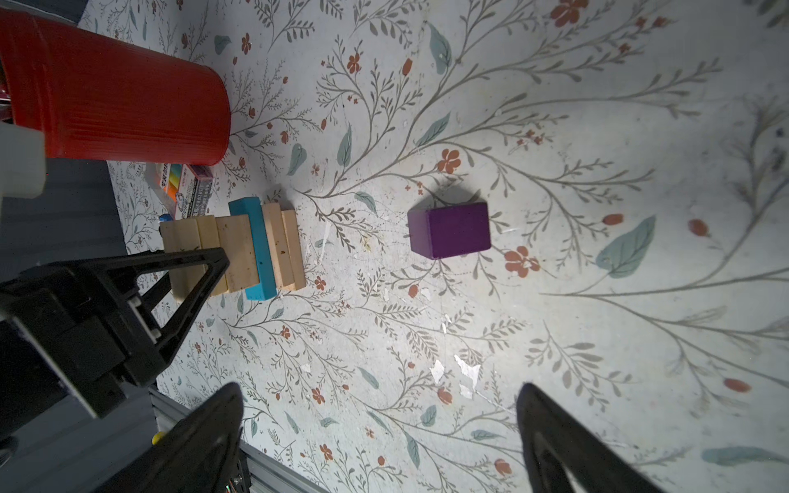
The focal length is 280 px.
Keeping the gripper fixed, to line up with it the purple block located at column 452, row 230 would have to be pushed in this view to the left.
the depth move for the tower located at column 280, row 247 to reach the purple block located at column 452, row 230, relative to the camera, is closer
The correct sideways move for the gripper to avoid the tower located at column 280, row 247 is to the right.
